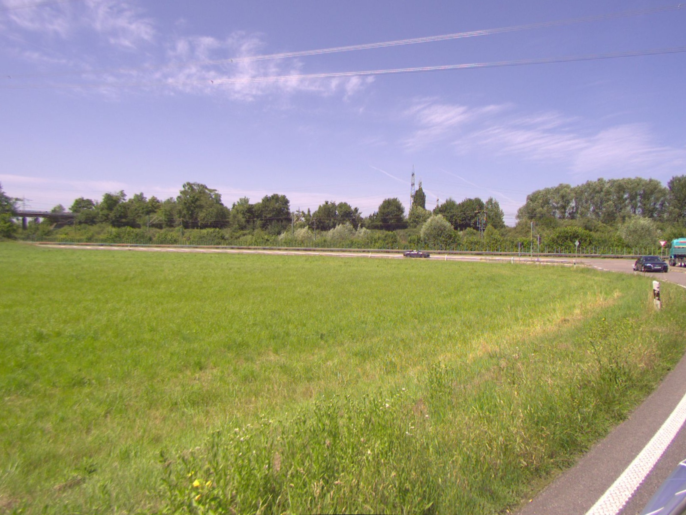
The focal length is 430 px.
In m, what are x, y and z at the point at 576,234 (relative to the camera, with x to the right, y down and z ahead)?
(41.41, -3.97, 74.74)

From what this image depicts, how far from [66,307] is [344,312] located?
9.72 metres

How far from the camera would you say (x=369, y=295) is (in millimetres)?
20122

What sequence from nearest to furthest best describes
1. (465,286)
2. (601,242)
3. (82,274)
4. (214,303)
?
(214,303) → (465,286) → (82,274) → (601,242)

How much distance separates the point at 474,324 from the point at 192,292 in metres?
13.2

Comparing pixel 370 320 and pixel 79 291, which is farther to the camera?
pixel 79 291

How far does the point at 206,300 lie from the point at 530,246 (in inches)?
2821

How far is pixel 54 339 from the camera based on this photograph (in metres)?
10.6

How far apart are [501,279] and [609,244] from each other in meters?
56.1

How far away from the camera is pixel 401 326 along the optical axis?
13024 millimetres

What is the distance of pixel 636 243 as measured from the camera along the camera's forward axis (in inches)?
2819

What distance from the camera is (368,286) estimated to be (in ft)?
80.5

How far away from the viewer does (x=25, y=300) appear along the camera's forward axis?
16300 millimetres

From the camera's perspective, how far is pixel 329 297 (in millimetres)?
18939

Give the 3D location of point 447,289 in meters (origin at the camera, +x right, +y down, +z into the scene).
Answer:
(5.36, 1.60, 21.65)

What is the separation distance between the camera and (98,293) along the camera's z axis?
19.9 meters

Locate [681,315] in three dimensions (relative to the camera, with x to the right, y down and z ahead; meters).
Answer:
(7.61, 1.26, 9.42)

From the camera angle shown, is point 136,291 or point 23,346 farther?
point 136,291

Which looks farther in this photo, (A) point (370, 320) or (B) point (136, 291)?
(B) point (136, 291)

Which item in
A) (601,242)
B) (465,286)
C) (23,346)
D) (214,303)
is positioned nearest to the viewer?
(23,346)

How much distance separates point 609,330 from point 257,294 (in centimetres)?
1541

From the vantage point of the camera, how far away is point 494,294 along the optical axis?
68.9 feet

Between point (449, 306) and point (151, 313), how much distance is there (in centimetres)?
1082
